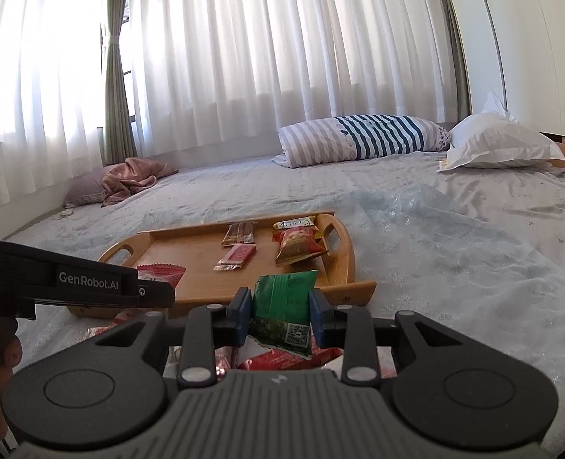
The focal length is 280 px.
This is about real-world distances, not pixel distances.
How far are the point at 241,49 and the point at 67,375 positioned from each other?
184.3 cm

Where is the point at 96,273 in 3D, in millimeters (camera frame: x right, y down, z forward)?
(-78, 19, 99)

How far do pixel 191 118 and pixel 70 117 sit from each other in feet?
2.54

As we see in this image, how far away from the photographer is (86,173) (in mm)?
1243

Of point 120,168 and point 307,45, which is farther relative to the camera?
point 307,45

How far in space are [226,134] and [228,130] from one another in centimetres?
2.5

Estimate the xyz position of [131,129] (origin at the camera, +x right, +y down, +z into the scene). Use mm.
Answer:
(-979, -645, 1573)

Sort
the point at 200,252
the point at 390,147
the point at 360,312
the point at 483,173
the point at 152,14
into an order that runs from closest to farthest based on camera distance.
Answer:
the point at 360,312, the point at 200,252, the point at 483,173, the point at 390,147, the point at 152,14

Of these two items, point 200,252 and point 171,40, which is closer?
point 200,252

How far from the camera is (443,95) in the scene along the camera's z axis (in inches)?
58.49

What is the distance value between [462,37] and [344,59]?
0.81m

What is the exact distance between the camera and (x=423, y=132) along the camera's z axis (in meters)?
1.23

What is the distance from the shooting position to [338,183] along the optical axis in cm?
83.7

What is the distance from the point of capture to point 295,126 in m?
1.36

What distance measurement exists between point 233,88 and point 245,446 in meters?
1.80

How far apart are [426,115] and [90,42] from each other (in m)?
2.24

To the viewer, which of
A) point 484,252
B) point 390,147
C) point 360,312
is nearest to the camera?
point 360,312

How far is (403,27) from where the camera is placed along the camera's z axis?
1354mm

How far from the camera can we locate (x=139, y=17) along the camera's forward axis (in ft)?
4.42

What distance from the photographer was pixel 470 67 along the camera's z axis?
48.40 inches

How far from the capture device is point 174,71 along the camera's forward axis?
1510 mm

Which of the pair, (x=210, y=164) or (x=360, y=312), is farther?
(x=210, y=164)

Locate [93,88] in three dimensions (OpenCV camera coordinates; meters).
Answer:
(-1.169, -0.863, 1.300)
